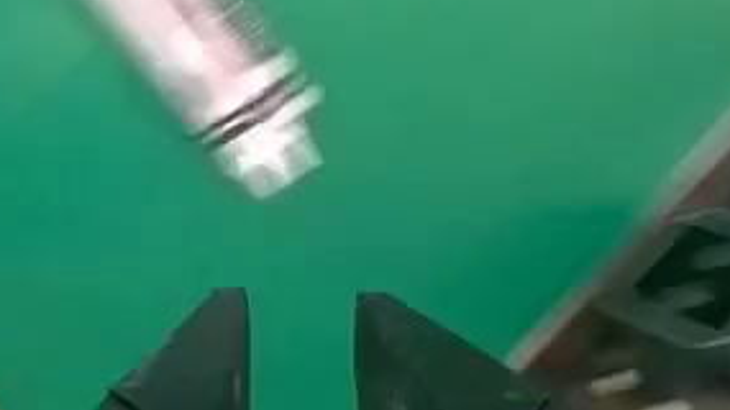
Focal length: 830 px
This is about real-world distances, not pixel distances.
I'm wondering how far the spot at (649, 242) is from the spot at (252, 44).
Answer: Somewhere around 16.2 centimeters.
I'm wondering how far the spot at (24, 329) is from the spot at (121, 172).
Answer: Somewhere around 4.7 centimeters.
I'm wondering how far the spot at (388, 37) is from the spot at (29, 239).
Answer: Somewhere around 11.3 centimeters.
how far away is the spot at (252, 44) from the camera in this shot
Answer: The camera is 21.3 centimeters from the spot at (252, 44).
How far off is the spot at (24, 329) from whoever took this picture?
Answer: The camera is 20.1 centimeters from the spot at (24, 329).
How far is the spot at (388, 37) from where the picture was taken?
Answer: Depth: 23.7 centimeters.
